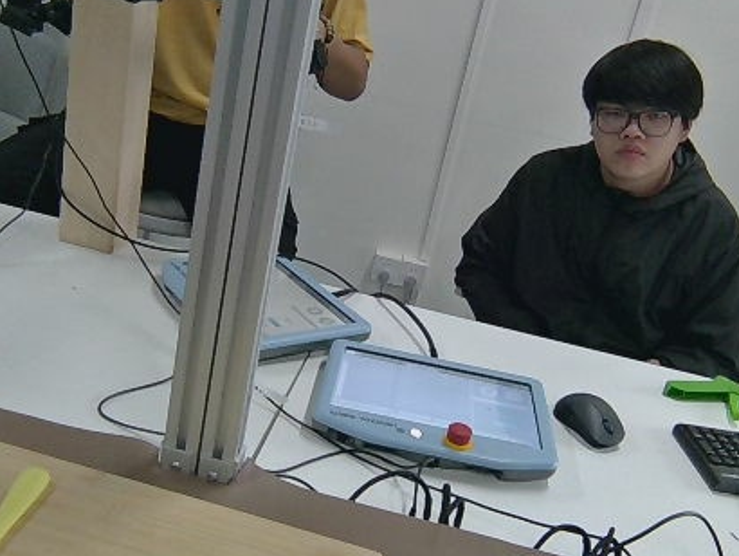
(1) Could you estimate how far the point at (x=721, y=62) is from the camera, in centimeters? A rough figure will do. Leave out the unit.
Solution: 235
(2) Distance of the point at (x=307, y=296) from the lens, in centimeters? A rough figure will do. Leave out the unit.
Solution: 127
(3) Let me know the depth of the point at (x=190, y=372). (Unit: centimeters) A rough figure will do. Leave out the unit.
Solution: 66
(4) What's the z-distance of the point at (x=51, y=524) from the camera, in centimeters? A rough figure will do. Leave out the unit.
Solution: 60
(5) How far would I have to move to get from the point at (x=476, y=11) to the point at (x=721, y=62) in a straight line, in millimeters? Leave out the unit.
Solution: 703
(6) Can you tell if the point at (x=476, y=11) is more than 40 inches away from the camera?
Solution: Yes
